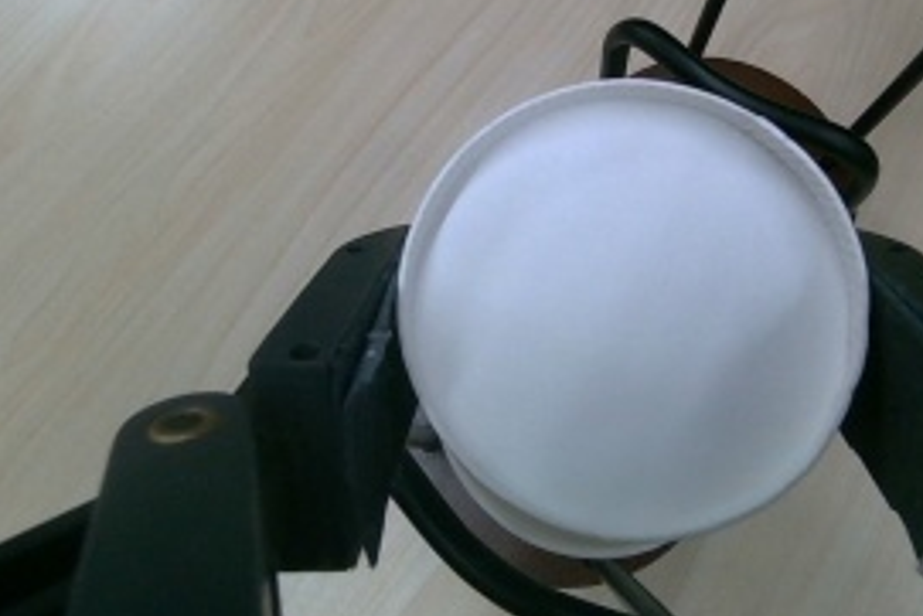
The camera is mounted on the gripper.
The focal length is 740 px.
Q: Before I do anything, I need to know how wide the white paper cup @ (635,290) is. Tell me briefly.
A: A gripper closing on the white paper cup @ (635,290) needs an opening of about 5.2 cm.
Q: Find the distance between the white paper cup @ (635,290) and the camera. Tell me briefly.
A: Seen from the camera, the white paper cup @ (635,290) lies at a depth of 8.3 cm.
